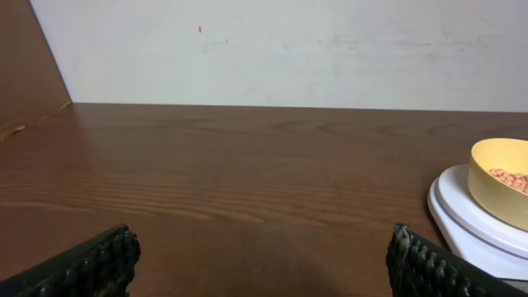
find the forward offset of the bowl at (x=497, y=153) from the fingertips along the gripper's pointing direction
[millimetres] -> The bowl at (x=497, y=153) is 206 mm ahead.
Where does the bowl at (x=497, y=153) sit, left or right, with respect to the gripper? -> Going by the photo, right.
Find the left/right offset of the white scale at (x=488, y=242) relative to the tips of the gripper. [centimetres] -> That's 22 cm right.
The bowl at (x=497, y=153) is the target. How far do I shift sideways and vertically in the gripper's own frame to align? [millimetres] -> Shift 271 mm right and 69 mm down.
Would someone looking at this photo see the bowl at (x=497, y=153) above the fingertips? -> Yes.
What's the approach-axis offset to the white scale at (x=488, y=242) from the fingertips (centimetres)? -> 12 cm forward.
